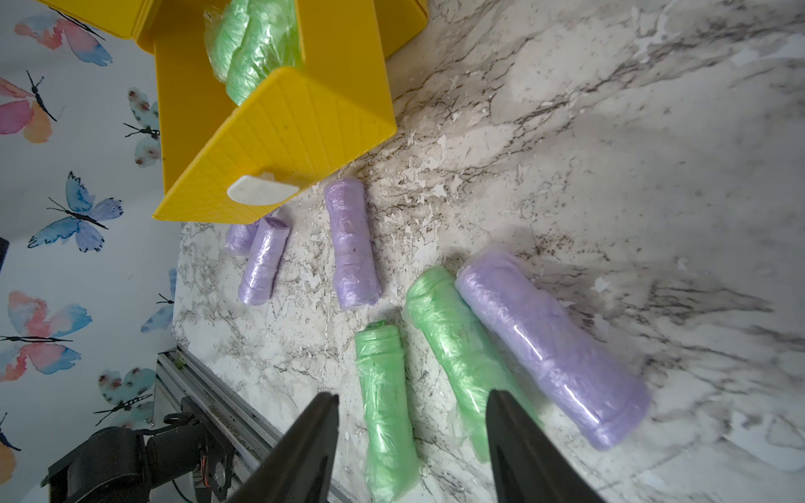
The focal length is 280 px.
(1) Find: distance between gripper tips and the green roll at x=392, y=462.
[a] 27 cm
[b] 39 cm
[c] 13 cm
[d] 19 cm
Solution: [c] 13 cm
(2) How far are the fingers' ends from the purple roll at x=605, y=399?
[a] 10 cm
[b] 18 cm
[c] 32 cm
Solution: [a] 10 cm
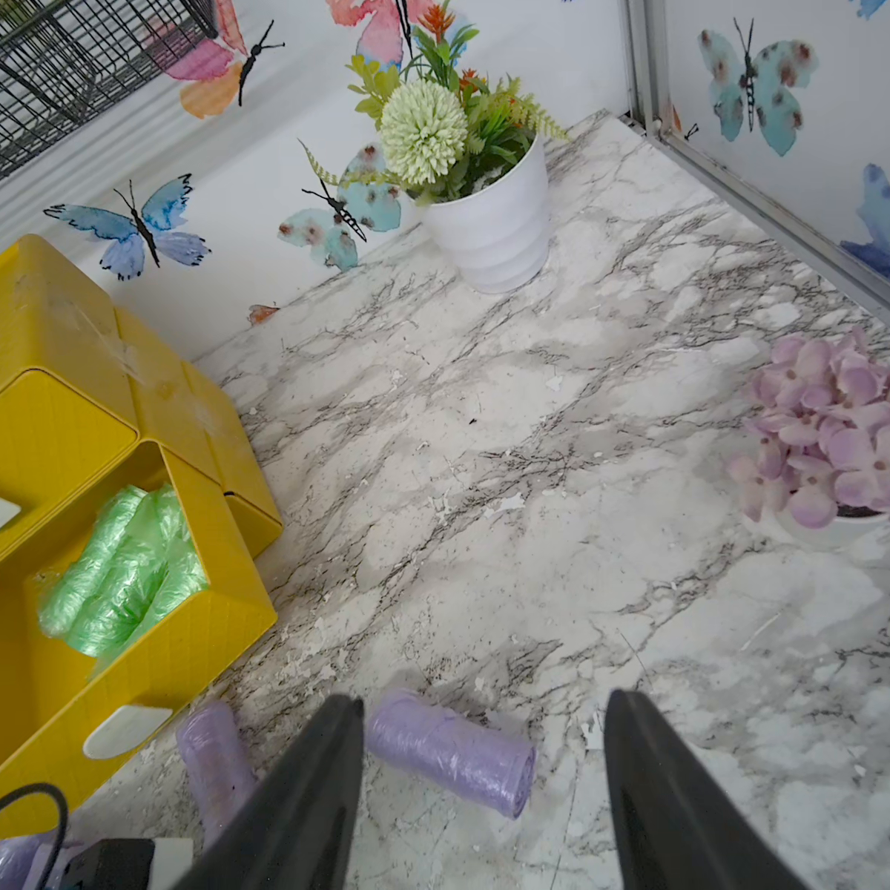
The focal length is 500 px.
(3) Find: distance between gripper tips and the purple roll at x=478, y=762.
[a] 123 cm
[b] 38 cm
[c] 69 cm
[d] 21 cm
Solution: [d] 21 cm
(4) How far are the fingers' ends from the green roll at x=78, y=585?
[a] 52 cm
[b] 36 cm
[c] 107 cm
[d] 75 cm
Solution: [b] 36 cm
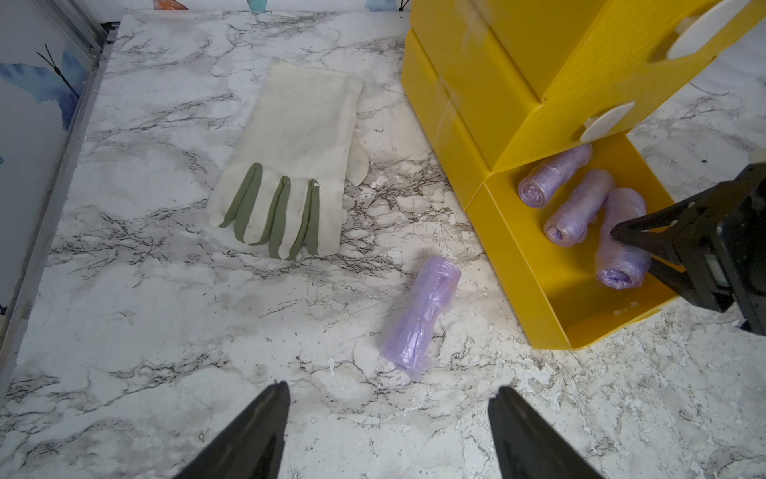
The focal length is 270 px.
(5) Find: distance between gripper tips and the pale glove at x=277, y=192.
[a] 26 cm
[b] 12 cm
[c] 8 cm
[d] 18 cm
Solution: [a] 26 cm
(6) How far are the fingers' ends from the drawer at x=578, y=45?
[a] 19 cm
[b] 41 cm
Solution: [a] 19 cm
